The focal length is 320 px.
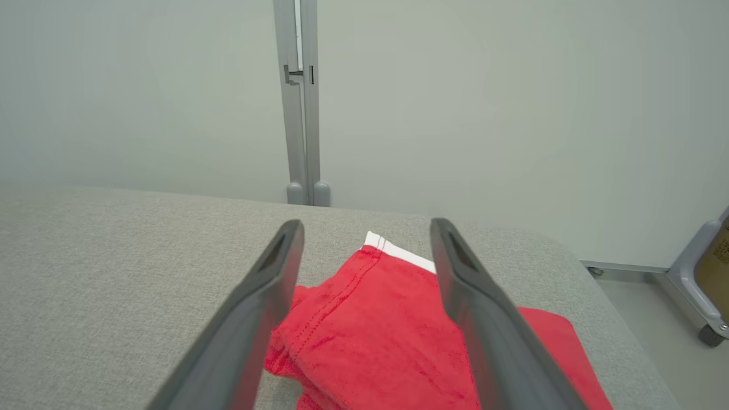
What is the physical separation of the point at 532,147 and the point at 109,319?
2.201 feet

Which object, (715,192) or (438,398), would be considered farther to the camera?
(715,192)

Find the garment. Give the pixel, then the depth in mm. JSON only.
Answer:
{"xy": [380, 334], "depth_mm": 182}

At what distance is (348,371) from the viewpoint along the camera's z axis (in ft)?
0.517

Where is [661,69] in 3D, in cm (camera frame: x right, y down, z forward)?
(48.7, -22.3, 51.9)

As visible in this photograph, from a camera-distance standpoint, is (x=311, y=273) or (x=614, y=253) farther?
(x=614, y=253)

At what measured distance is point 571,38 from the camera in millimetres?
507

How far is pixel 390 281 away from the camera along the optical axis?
8.55 inches

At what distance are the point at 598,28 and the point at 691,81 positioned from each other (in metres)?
0.194

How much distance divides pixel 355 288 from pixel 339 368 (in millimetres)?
58

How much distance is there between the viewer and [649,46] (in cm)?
50.3

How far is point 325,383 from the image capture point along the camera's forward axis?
15.3cm

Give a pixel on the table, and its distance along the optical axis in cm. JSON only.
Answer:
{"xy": [101, 281], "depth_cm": 28.6}

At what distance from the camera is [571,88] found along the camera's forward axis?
550 mm

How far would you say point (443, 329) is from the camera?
19.3 cm

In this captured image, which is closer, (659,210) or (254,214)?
(254,214)

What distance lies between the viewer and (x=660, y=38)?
0.495m

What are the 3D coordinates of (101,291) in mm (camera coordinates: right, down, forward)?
(-236, 78, 277)

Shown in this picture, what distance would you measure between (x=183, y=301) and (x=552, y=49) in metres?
0.618
